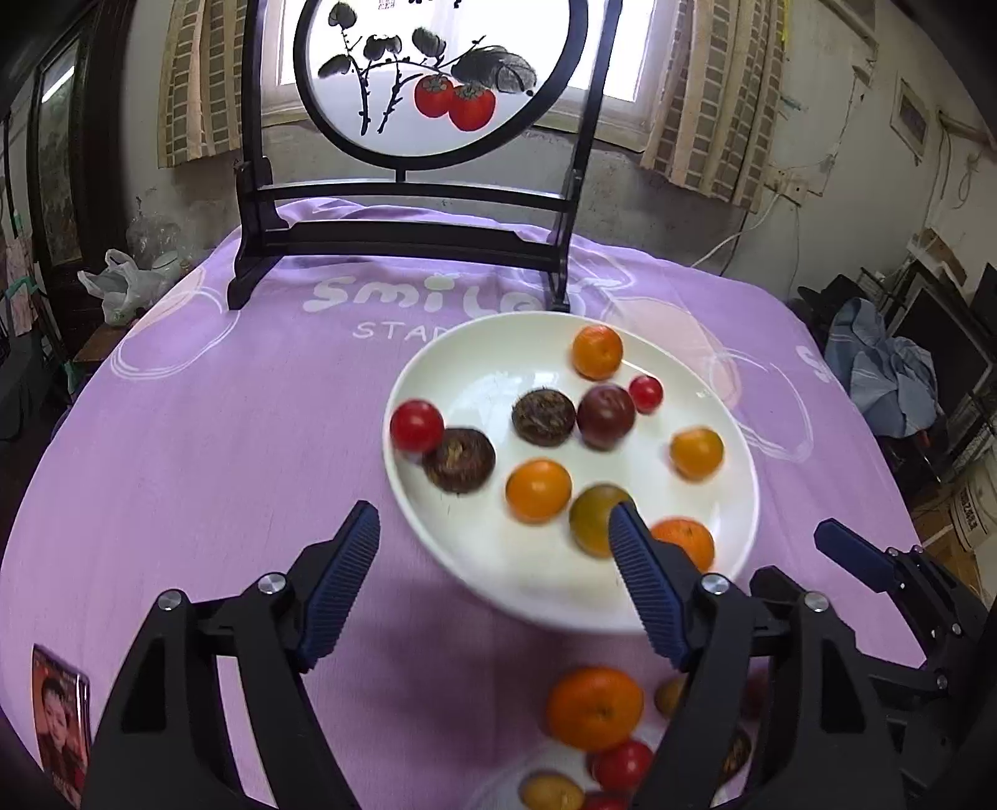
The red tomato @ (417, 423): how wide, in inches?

The red tomato @ (417, 423): about 1.2 in.

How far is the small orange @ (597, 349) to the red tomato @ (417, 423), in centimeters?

I'd say 16.3 cm.

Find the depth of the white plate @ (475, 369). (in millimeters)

Estimated at 287 mm.

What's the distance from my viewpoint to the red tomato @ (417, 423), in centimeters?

19.9 cm, roughly.

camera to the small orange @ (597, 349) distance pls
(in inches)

Maybe 11.5 in.

